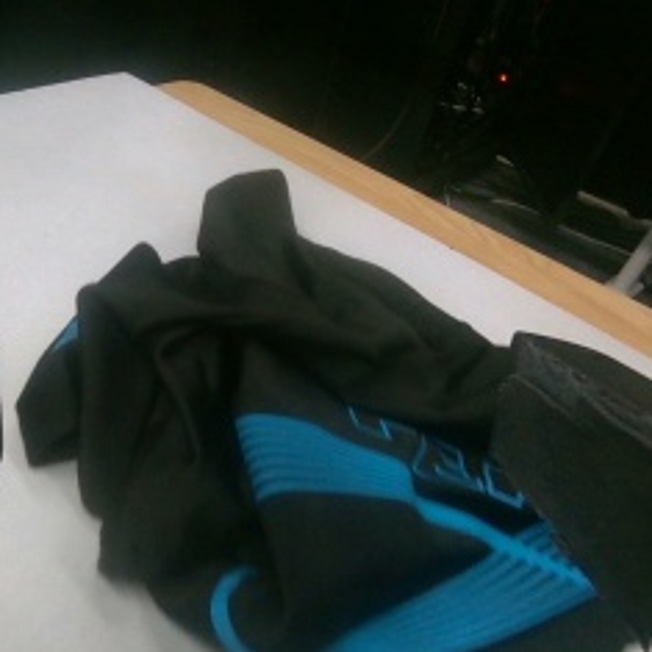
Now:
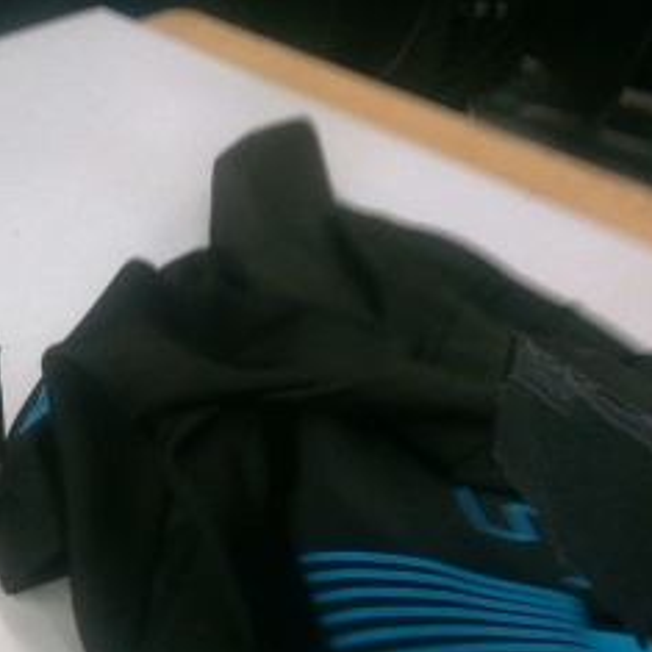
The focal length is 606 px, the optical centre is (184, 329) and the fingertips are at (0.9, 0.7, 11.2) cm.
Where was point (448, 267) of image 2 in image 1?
[372, 288]
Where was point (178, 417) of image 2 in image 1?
[165, 337]
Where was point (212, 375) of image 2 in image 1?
[192, 306]
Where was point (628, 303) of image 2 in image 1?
[506, 331]
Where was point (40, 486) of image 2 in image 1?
[64, 383]
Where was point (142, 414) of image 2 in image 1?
[141, 331]
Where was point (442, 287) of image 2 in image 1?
[360, 291]
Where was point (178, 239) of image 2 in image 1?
[173, 249]
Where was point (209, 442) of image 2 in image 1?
[183, 355]
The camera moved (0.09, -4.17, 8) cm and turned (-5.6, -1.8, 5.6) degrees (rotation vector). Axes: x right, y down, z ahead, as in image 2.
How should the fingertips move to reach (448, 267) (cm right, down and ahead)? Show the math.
Match in image 1: (372, 288)
Lens distortion: small
Corrected for the turn = (372, 288) rotated by (5.6, 1.8, -5.6) degrees = (388, 208)
Disparity in x = 388 − 448 = -60 px
Pixels from centre = 388 − 184 = 204 px
Depth = (focal length × move right − pixels from centre × move ahead) ÷ disparity = (606 × 0.09 − 204 × 8) ÷ (-60) = (54.54 − 1632) ÷ (-60) = -1577.46 ÷ (-60) = 26.3 cm
Right of the camera = (x − centre x) × depth ÷ focal length = (448 − 184) × 26.3 ÷ 606 = 11.5 cm
Down from the camera = (y − centre y) × depth ÷ focal length = (267 − 329) × 26.3 ÷ 606 = -2.7 cm
Offset = (right, down, depth) − fingertips = (11.5, -2.7, 26.3) − (0.9, 0.7, 11.2) = (10.6, -3.4, 15.1) cm
If I closed now, would that point be between the fingertips? no
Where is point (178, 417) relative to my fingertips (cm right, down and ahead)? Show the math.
Match in image 1: (165, 337)
Lens distortion: small
Corrected for the turn = (165, 337) rotated by (5.6, 1.8, -5.6) degrees = (182, 279)
Disparity in y = 279 − 417 = -138 px
Pixels from centre = 279 − 329 = -50 px
Depth = (focal length × move down − pixels from centre × move ahead) ÷ disparity = (606 × (-4.17) − (-50) × 8) ÷ (-138) = (-2527.02 − (-400)) ÷ (-138) = -2127.02 ÷ (-138) = 15.4 cm
Right of the camera = (x − centre x) × depth ÷ focal length = (178 − 184) × 15.4 ÷ 606 = -0.2 cm
Down from the camera = (y − centre y) × depth ÷ focal length = (417 − 329) × 15.4 ÷ 606 = 2.2 cm
Offset = (right, down, depth) − fingertips = (-0.2, 2.2, 15.4) − (0.9, 0.7, 11.2) = (-1.1, 1.5, 4.2) cm
If I closed now, would that point be between the fingertips? no
